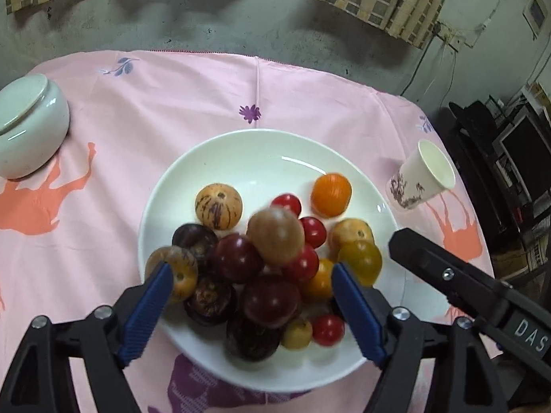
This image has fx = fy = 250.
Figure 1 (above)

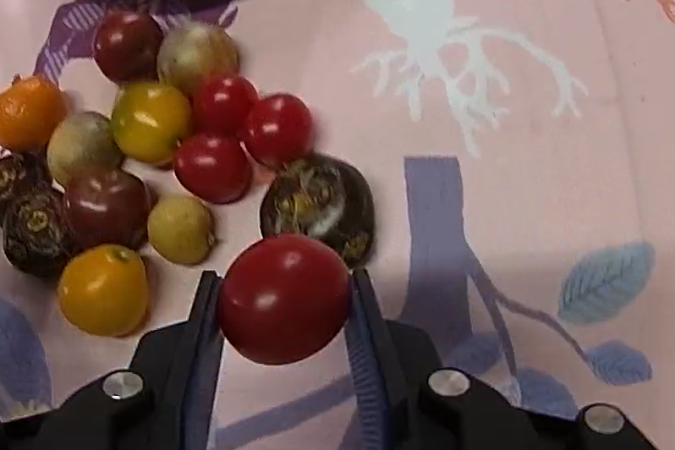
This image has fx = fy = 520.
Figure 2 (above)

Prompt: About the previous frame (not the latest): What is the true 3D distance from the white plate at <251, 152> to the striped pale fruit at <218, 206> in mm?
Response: roughly 91 mm

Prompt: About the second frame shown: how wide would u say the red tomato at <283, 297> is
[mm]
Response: I'd put it at 29 mm.

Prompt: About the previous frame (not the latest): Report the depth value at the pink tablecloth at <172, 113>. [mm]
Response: I'd estimate 284 mm.

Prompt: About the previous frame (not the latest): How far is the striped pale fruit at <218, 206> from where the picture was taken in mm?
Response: Roughly 199 mm.

